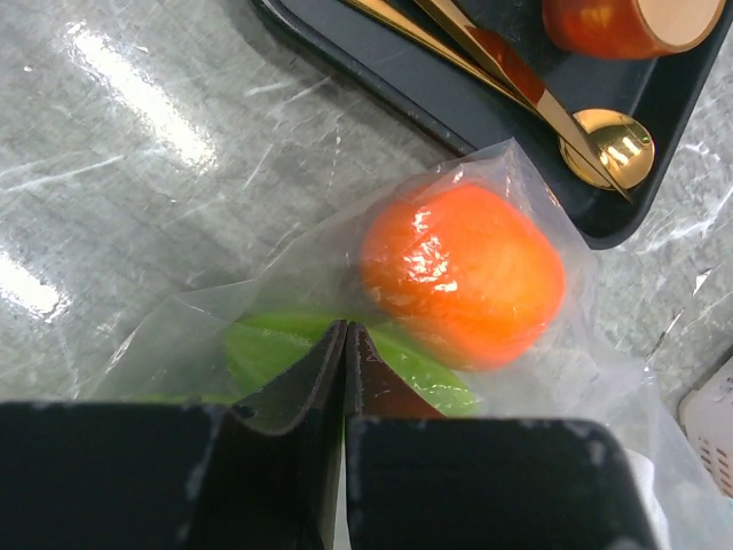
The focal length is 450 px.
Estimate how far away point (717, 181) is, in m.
0.307
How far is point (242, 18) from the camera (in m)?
0.159
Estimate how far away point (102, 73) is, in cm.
14.4
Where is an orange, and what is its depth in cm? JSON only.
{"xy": [456, 264], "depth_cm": 14.8}
